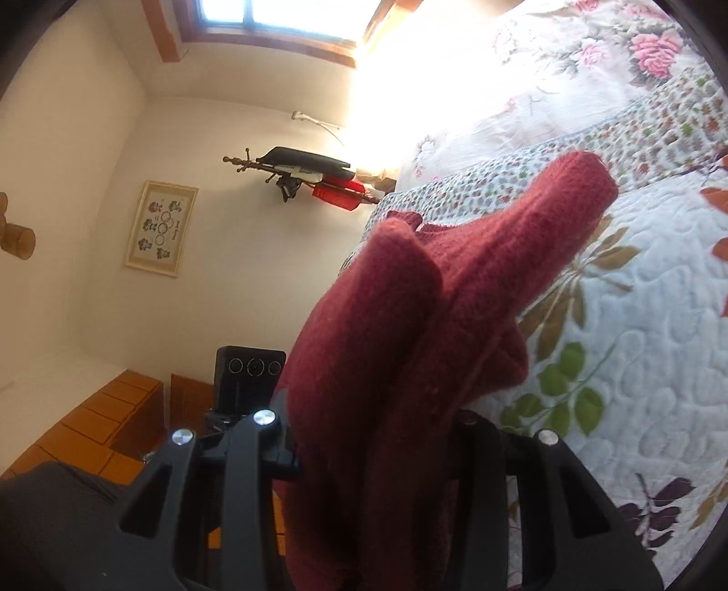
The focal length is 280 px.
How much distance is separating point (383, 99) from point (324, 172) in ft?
2.847

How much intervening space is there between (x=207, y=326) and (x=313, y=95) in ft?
7.931

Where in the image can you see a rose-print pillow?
(591, 54)

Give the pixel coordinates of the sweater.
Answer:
(437, 319)

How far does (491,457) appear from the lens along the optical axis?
6.4 centimetres

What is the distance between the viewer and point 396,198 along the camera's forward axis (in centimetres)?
73.3

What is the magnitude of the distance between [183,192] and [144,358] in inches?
66.15

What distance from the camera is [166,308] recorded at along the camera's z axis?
2167 millimetres

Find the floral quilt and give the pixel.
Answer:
(636, 341)

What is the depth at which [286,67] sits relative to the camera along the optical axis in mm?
1747

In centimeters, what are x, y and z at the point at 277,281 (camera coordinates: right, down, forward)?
(-82.7, -15.2, 253.2)

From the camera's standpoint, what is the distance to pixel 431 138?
1.024 metres

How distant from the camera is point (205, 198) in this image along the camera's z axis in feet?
7.434

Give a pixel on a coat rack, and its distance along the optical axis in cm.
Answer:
(259, 166), 212.8 cm

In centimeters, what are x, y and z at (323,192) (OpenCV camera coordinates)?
(-38.8, -96.1, 242.0)

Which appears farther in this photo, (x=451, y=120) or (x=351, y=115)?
(x=351, y=115)

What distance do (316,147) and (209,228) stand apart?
1.360 m

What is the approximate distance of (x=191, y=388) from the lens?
2.105 meters

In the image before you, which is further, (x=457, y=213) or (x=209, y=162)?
(x=209, y=162)

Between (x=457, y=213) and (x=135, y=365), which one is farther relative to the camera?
(x=135, y=365)

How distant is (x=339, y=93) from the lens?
6.806 ft
